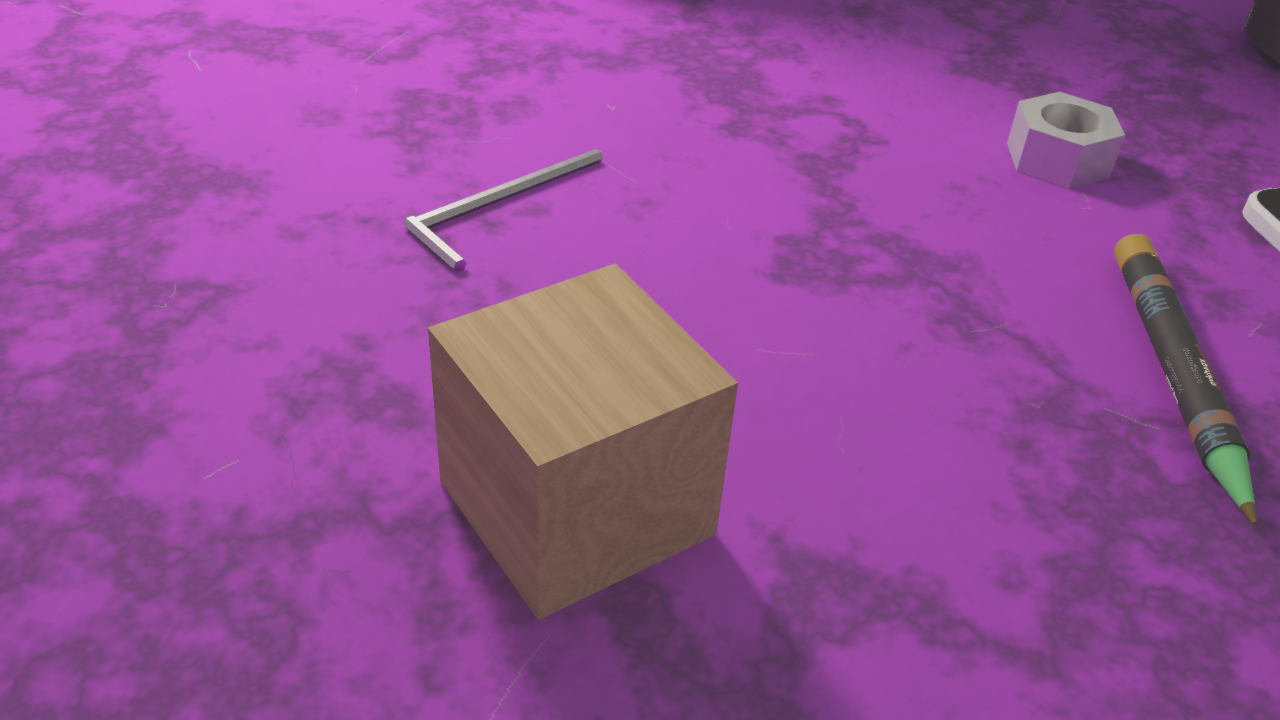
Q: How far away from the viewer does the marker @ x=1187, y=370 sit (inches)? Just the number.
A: 12.6
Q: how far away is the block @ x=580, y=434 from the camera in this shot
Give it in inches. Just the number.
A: 9.3
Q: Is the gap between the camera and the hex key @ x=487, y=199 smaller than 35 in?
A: Yep.
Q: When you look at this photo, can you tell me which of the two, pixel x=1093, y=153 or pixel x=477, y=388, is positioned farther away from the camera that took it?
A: pixel x=1093, y=153
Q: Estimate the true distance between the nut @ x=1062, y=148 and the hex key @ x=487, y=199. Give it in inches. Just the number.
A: 7.5
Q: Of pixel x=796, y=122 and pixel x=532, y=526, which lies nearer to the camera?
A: pixel x=532, y=526
